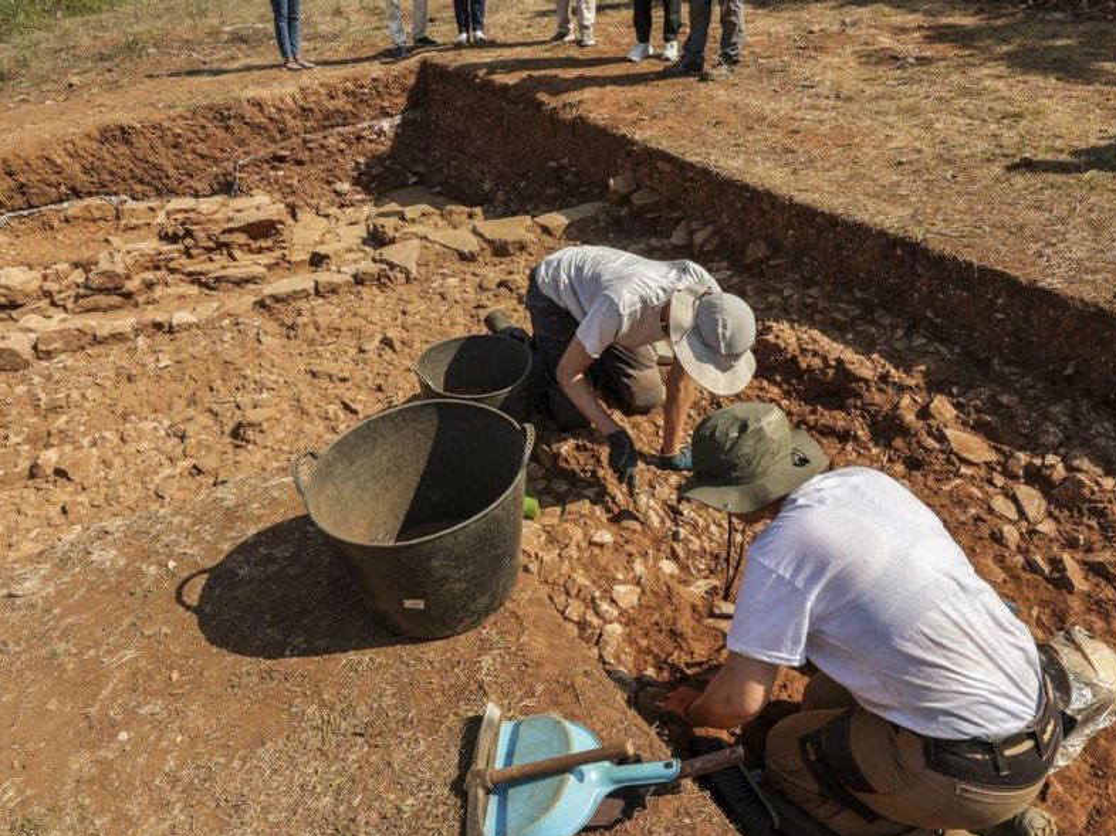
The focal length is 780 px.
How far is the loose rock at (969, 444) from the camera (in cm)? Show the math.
Edges: (940, 430), (997, 459)
Real size ≈ 31.1 cm
Size in pixels = √((997 − 940)² + (459 − 430)²) = 64 px
Distance from the camera = focal length × real size ÷ size in pixels = 780 × 31.1 ÷ 64 = 379.0 cm
